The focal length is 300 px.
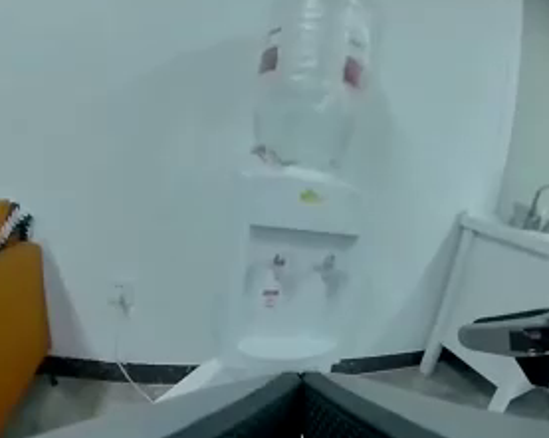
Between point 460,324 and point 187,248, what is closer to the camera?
point 187,248

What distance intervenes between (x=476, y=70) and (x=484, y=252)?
78.4cm

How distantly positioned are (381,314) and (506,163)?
3.088 ft

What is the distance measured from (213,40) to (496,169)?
1.30 m

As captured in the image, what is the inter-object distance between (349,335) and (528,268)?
0.75 m

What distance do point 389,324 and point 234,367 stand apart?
81.9 cm

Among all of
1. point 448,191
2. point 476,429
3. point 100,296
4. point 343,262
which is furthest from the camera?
point 448,191

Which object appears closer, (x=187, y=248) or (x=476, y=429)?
(x=476, y=429)

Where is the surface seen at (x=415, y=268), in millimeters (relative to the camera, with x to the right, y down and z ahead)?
(590, 208, 1168)

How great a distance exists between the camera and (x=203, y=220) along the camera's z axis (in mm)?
936

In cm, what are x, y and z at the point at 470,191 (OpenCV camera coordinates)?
(85.9, -12.8, 116.0)

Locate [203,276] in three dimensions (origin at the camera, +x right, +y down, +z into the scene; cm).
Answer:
(-23.7, 18.9, 97.3)

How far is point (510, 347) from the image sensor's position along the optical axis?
0.22 meters

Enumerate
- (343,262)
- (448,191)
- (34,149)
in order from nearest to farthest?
(343,262) < (34,149) < (448,191)

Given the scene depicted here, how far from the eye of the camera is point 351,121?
67.7 cm

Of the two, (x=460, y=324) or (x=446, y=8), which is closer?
(x=446, y=8)

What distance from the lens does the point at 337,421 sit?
0.258 ft

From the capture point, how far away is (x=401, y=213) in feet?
3.58

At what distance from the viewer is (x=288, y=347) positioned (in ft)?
2.20

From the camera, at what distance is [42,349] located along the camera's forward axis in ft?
2.72

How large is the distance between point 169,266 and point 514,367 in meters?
1.32

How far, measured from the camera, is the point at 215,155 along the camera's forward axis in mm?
902

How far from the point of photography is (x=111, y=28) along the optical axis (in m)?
0.76
